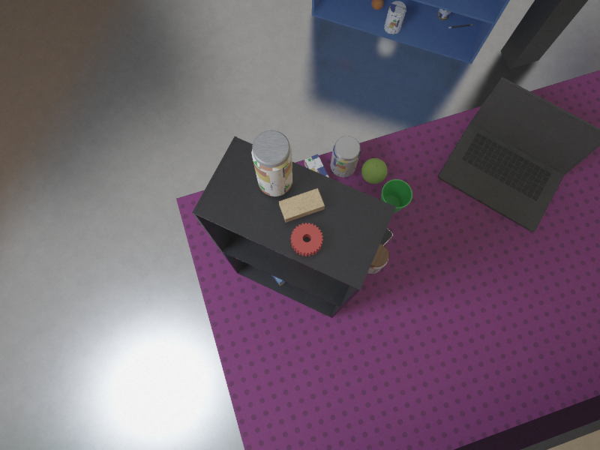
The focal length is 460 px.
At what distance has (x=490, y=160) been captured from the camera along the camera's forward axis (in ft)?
4.877

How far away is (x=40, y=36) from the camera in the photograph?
242.9 centimetres

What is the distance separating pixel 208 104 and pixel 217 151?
26.4 centimetres

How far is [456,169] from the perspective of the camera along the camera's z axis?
147.9 cm

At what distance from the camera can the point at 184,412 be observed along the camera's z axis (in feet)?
6.369

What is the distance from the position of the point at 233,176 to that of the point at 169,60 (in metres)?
1.844

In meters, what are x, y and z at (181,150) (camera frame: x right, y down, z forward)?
(-0.581, -0.365, 2.260)

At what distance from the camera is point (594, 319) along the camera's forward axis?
136.6cm

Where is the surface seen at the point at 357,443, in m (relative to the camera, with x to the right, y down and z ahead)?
(0.158, 0.601, 1.272)

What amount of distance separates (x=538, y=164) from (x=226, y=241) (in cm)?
104.3

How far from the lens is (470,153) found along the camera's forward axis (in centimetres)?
149.3

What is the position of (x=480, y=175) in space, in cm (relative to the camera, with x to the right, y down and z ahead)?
(57.5, -15.9, 147.4)

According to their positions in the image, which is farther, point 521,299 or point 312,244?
point 521,299

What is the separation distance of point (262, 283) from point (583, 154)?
103.0 centimetres

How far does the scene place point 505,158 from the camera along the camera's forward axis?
148.9cm

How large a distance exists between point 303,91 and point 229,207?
5.545ft

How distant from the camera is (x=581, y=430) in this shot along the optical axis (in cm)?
111.3

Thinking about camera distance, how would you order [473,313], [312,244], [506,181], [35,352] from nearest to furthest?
[312,244] → [473,313] → [506,181] → [35,352]

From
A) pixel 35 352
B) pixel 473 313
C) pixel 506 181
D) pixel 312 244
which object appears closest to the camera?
pixel 312 244

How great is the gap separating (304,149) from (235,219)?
1522mm

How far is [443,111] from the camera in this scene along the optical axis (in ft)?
7.633

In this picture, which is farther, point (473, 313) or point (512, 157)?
point (512, 157)
